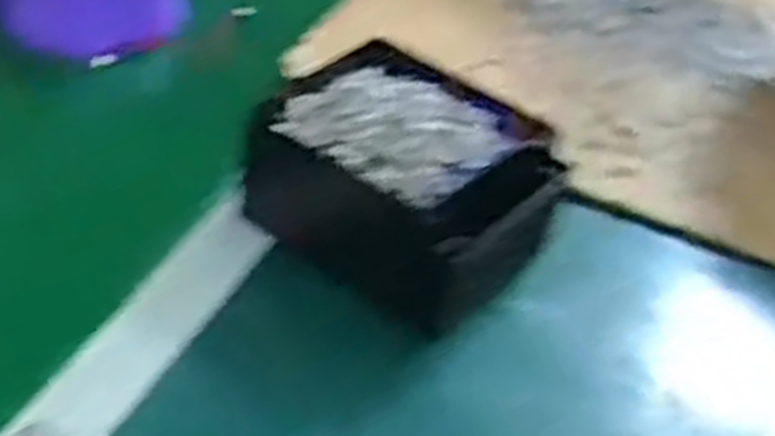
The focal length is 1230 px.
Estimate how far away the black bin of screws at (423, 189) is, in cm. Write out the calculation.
Edge pixels: (262, 102), (534, 256)
True span ≈ 16.7 cm
Apparent span = sqrt((534 - 262)^2 + (256 - 102)^2) = 313 px
Distance from the camera = focal length * true span / apparent span = 1230 * 16.7 / 313 = 65.6 cm
